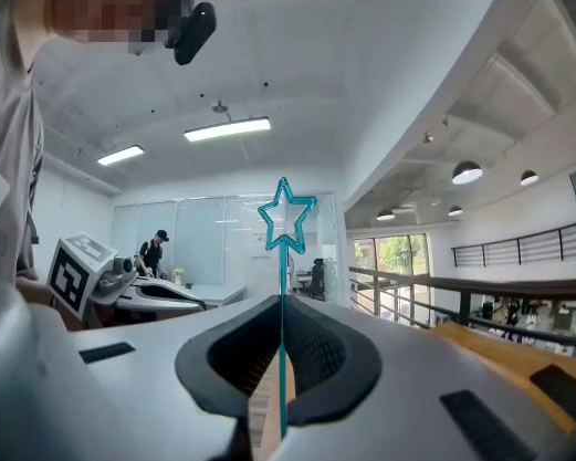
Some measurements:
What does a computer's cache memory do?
It keeps frequently used data close to the processor so it can be fetched faster.
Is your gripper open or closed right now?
It's closed, or nearly so, around a thin stick.
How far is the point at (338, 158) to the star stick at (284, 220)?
156 cm
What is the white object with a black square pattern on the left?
A fiducial marker cube
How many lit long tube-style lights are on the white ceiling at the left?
Two
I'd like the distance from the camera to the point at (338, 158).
291 cm
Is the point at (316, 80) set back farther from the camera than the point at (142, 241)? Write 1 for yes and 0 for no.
0
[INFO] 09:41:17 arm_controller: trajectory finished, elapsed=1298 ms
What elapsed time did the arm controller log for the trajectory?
1298 ms
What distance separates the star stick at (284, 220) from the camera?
282 cm
